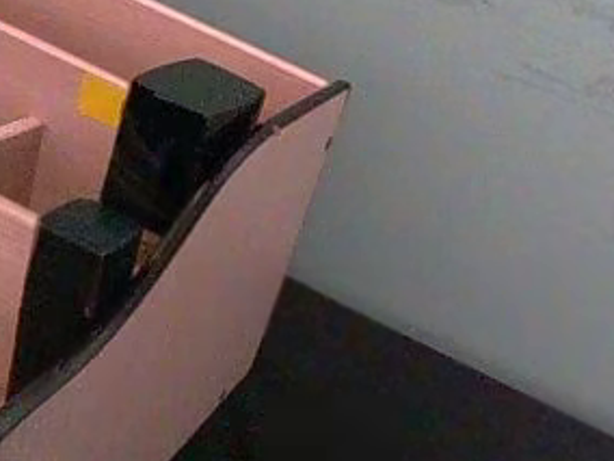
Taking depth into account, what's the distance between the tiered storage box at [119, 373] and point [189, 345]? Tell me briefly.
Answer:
Roughly 4.6 centimetres.
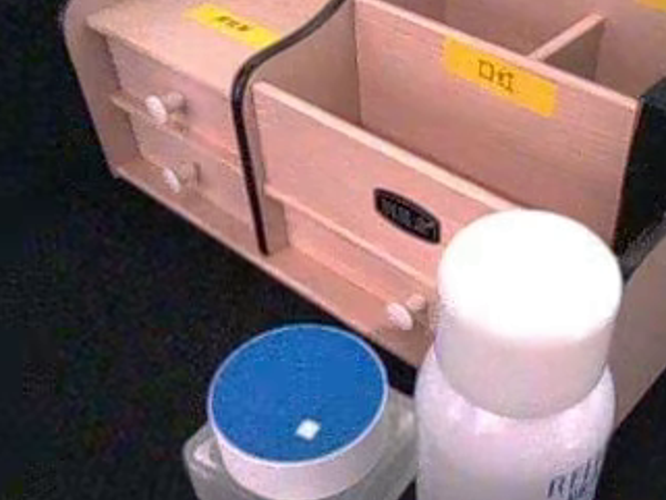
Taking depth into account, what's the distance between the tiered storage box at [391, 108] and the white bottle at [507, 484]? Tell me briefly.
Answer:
Roughly 21.8 centimetres.
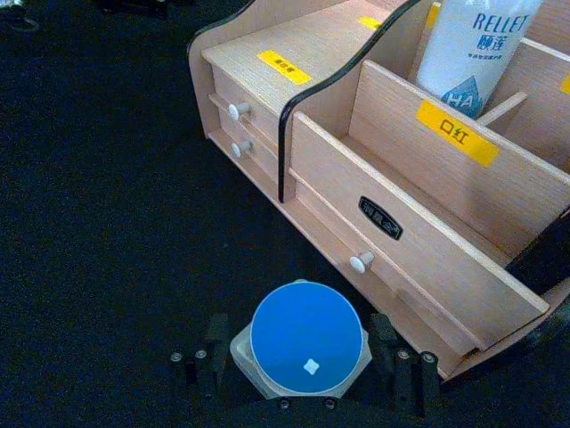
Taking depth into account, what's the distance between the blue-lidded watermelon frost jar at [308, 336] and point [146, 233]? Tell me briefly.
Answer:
Roughly 15.8 centimetres.
